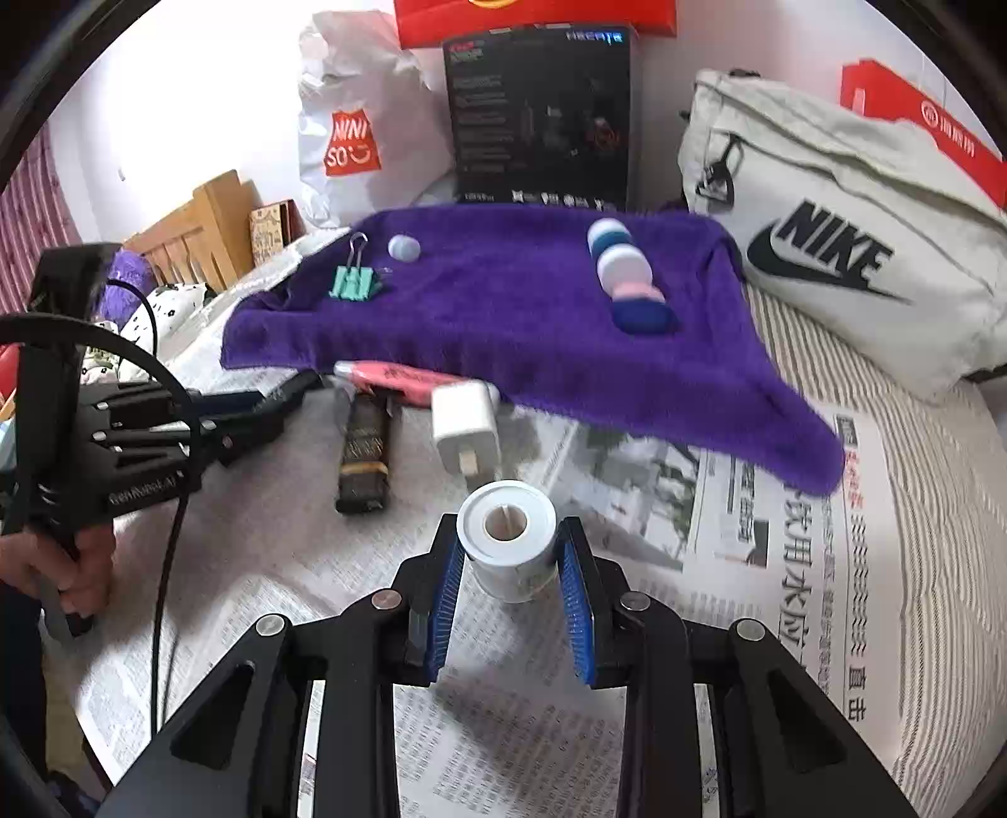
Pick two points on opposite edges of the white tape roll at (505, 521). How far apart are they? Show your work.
Physical size ~ 2.5 cm
Opposite edges: (460, 541), (552, 541)
Size in the image = 552 - 460 = 92 px
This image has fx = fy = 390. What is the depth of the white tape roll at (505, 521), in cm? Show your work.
Depth = focal length * physical size / size in the image = 390 * 2.5 / 92 = 10.6 cm
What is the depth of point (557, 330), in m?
0.227
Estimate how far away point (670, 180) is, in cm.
37.9
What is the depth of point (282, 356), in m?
0.227
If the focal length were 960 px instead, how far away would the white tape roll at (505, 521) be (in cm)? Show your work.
Depth = focal length * physical size / size in the image = 960 * 2.5 / 92 = 26.1 cm
